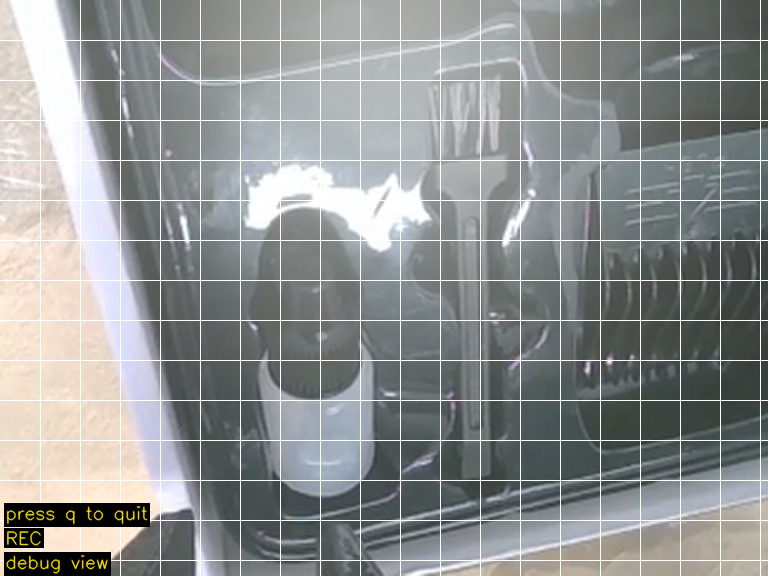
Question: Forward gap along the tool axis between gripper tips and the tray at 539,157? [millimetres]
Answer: 46 mm.

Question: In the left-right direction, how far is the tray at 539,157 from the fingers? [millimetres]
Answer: 47 mm to the right.

